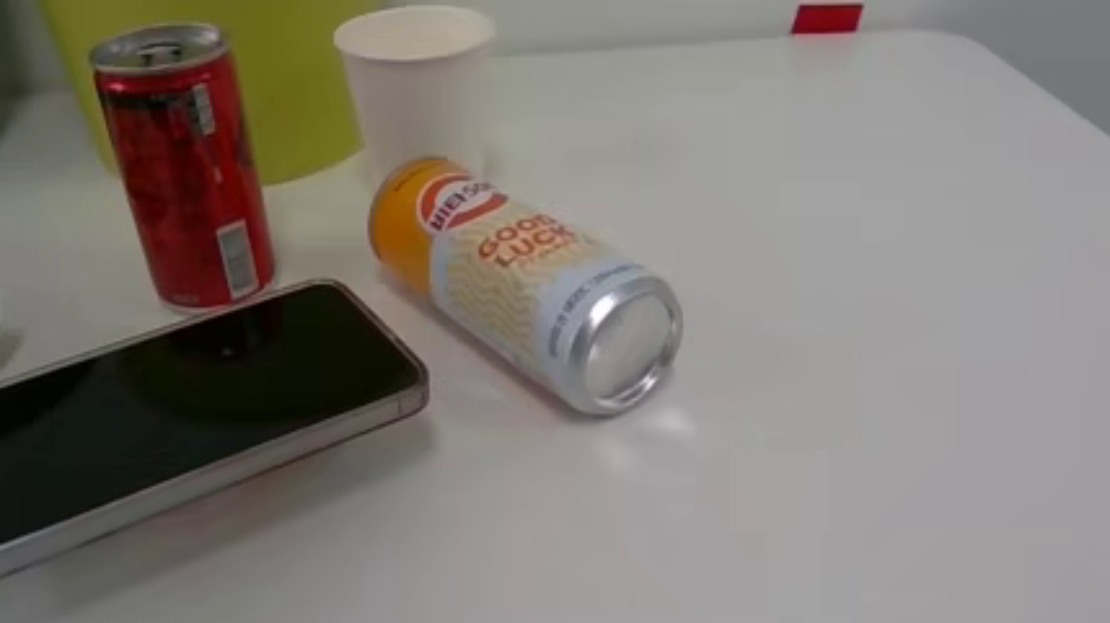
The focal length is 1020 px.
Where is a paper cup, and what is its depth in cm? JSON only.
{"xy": [410, 84], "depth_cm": 42.7}
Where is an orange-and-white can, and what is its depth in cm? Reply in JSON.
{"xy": [573, 314], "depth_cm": 33.1}
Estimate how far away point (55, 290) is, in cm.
45.0
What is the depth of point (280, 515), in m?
0.330
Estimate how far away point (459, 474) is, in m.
0.342
